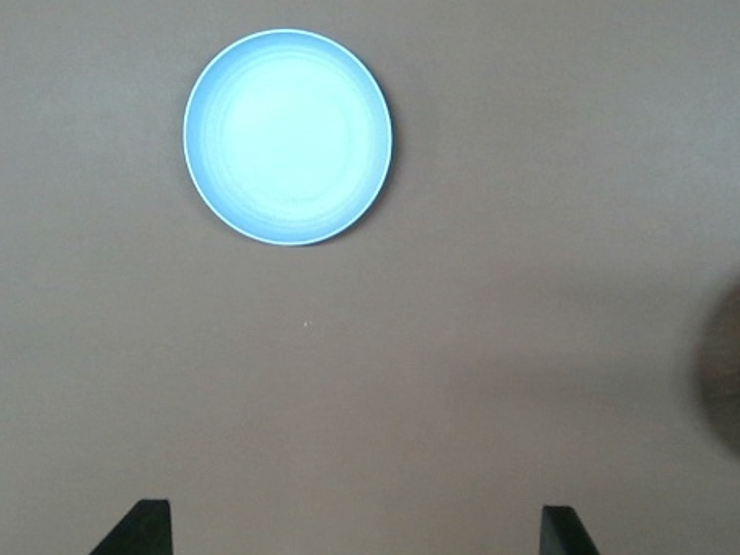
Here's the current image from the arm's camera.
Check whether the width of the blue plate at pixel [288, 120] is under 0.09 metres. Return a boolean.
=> False
